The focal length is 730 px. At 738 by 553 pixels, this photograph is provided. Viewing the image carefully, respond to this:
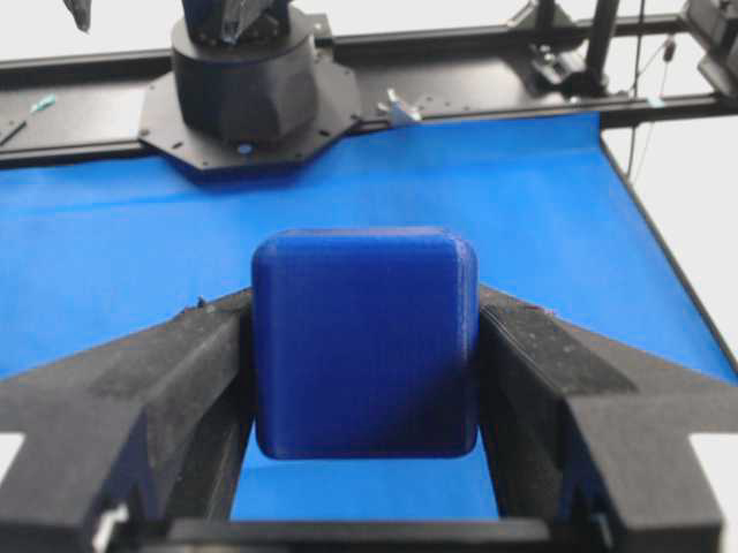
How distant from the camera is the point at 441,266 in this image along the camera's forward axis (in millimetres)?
133

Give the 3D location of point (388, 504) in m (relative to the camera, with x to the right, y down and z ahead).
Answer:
(0.019, 0.136, 0.428)

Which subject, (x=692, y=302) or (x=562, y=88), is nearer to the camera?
(x=692, y=302)

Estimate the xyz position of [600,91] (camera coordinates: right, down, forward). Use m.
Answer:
(0.243, -0.180, 0.731)

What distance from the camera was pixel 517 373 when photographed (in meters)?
0.118

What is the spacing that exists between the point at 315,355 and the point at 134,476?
4.7cm

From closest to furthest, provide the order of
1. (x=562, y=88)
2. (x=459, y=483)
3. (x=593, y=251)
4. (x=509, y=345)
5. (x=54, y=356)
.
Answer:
(x=509, y=345), (x=459, y=483), (x=54, y=356), (x=593, y=251), (x=562, y=88)

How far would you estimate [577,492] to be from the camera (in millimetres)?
94

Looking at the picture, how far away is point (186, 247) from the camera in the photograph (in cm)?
57.9

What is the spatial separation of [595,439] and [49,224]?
1.923 feet

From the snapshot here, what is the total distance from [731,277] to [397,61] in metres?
0.403

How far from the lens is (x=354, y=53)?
78.5cm

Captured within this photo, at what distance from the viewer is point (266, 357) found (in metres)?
0.136

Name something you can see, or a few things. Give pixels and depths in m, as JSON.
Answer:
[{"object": "block", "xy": [363, 341], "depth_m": 0.135}]

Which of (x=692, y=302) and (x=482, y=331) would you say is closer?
(x=482, y=331)

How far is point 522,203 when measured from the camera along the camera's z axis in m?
0.612

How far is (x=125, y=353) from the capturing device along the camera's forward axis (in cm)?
11.1

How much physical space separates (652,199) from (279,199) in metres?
0.312
